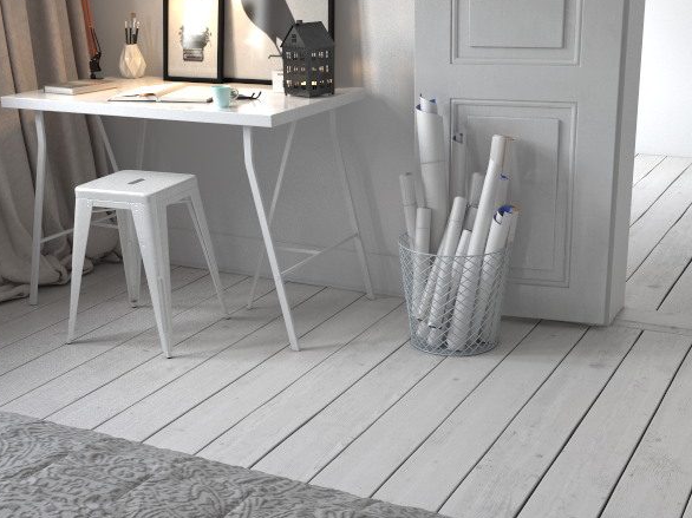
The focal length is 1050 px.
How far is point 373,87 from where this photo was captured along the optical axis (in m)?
3.76

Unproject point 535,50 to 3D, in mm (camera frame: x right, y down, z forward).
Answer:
(606, -667, 3363)

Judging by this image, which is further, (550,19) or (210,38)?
(210,38)

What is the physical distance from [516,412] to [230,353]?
997 mm

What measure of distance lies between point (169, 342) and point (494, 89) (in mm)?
1341

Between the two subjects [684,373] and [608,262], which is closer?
[684,373]

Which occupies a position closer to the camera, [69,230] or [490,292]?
[490,292]

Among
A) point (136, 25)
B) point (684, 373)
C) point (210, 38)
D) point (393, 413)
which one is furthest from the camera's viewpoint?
point (136, 25)

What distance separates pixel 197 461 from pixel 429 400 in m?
1.63

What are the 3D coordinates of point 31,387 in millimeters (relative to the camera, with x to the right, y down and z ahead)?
(-958, 393, 3208)

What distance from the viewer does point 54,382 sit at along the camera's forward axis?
3.24m

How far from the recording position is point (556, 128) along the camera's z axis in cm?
340

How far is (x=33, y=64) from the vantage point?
13.1ft

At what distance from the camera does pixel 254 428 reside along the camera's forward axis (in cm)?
289

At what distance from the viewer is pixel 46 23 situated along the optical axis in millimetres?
4005

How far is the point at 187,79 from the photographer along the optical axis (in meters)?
3.96

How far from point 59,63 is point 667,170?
3.48 metres

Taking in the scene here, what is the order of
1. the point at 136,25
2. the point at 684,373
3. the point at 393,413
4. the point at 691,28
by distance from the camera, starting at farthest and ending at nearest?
the point at 691,28
the point at 136,25
the point at 684,373
the point at 393,413

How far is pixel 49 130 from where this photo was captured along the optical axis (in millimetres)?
4157

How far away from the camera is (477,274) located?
3.32 m

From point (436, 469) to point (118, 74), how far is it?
2.31 meters

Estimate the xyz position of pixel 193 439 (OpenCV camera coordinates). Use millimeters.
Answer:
(-415, 491, 2840)

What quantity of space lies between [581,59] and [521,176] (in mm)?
424
